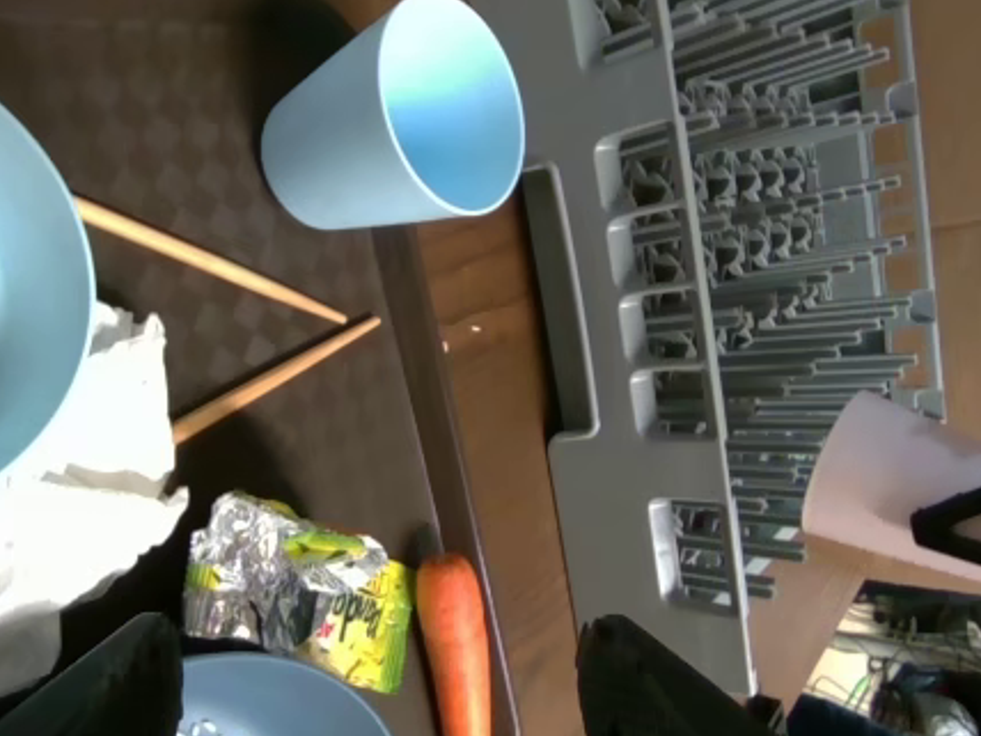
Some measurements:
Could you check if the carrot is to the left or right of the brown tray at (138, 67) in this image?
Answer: right
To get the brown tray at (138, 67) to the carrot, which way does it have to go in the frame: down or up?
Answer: down
